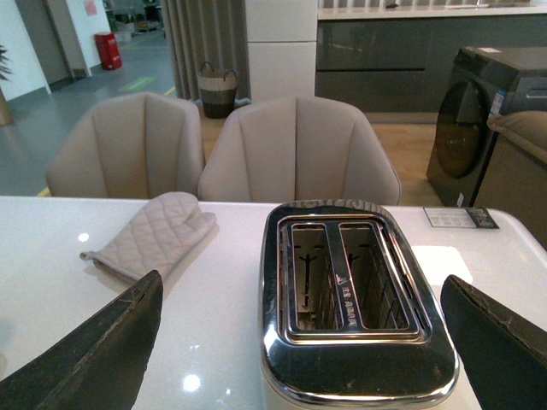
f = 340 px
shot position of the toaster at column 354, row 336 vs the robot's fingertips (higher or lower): lower
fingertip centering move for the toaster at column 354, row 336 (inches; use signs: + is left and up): [-2.1, -5.7]
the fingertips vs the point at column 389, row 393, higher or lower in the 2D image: higher
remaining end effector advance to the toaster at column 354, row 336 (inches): 4.0
